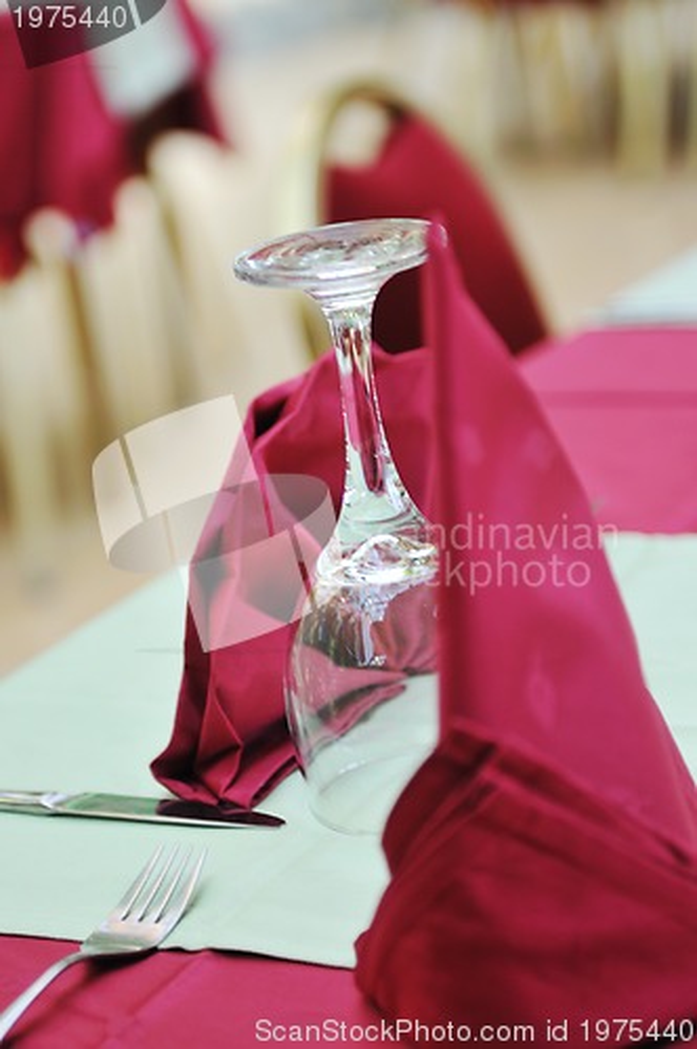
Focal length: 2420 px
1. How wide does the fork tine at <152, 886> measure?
roughly 0.5 cm
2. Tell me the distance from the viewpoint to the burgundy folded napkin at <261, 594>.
It's about 75.9 cm away.
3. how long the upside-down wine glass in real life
About 17.2 cm.
